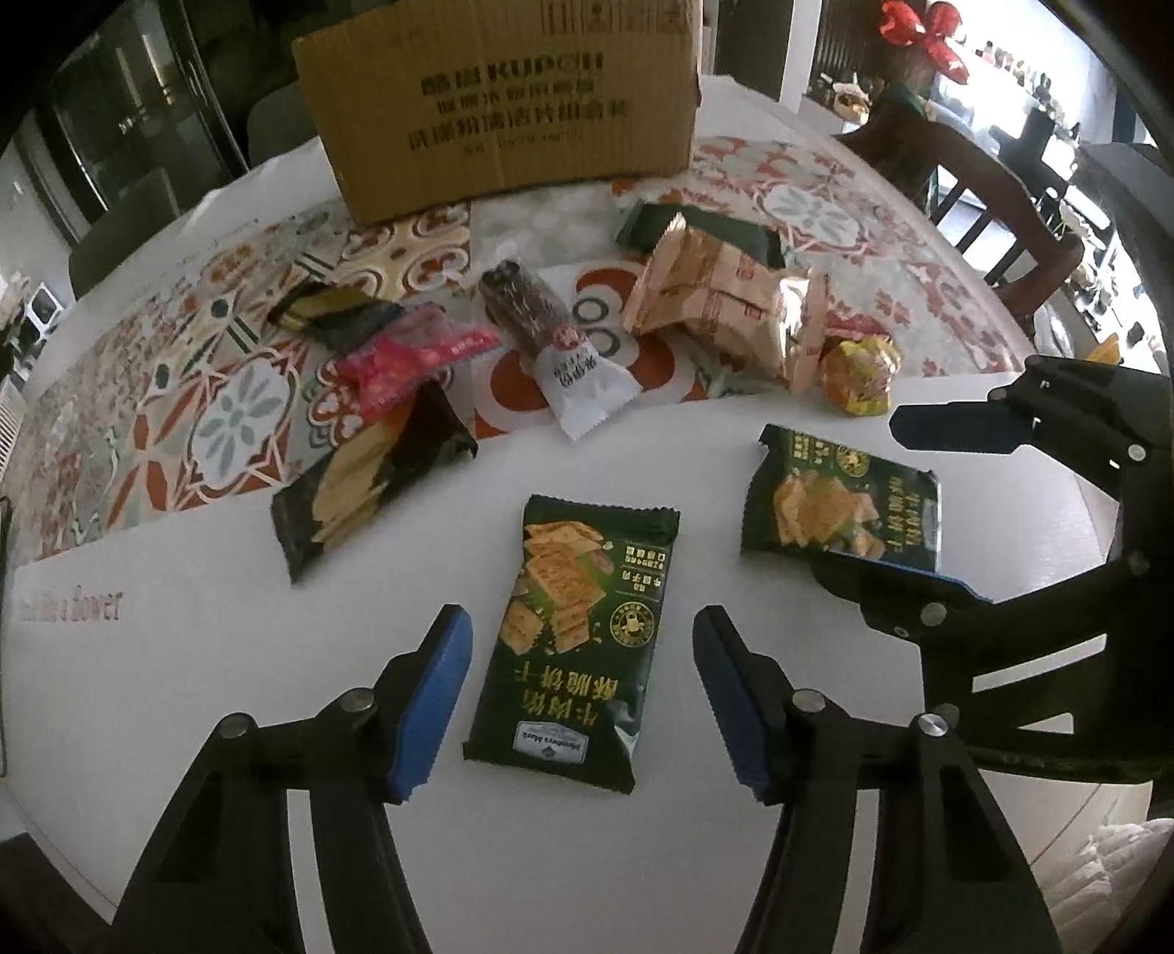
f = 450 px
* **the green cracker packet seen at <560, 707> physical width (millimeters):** 45
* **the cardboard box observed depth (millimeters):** 184
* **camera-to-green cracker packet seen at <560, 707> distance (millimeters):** 118
